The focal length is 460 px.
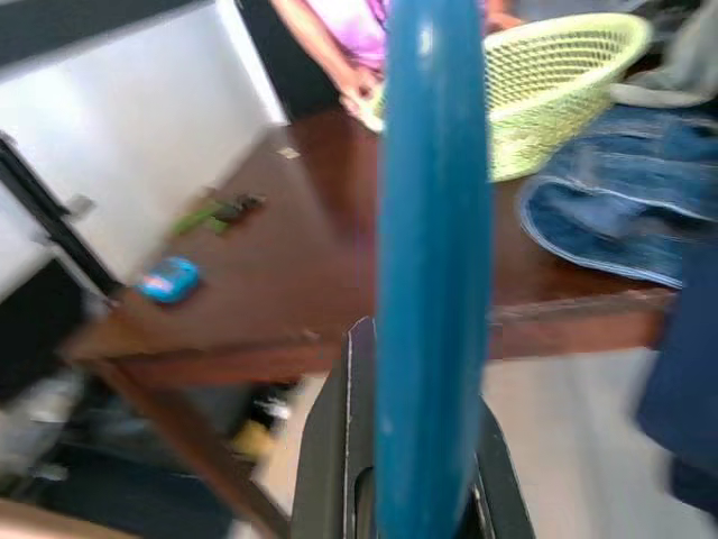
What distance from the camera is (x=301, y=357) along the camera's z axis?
425 mm

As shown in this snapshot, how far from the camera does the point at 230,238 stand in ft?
1.927

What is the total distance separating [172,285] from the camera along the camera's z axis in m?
0.513

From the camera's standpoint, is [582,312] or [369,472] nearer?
[369,472]

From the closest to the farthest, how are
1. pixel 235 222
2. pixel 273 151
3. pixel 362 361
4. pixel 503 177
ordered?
1. pixel 362 361
2. pixel 503 177
3. pixel 235 222
4. pixel 273 151

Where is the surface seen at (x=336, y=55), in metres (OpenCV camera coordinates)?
(-0.063, -0.457, 0.985)

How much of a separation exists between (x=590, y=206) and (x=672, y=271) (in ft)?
0.243

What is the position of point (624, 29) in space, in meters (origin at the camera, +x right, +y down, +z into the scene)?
(0.307, -0.282, 0.542)

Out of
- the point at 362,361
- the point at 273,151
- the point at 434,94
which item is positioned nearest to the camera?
the point at 434,94

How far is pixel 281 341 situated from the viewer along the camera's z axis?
0.410m

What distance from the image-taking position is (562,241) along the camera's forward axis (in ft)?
1.206

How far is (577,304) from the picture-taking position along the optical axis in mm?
328

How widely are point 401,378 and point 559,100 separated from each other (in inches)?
16.31

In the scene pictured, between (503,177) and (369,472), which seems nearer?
(369,472)

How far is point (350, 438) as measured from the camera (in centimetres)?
7.2

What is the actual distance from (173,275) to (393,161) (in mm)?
518

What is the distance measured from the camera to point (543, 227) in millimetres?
378

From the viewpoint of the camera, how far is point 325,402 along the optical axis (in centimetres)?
8.2

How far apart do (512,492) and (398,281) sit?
0.039 metres

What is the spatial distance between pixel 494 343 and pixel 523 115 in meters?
0.212

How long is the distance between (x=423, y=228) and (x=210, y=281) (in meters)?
0.493

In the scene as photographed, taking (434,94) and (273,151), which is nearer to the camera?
(434,94)

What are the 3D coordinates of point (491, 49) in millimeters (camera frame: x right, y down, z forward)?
(171, -295, 619)
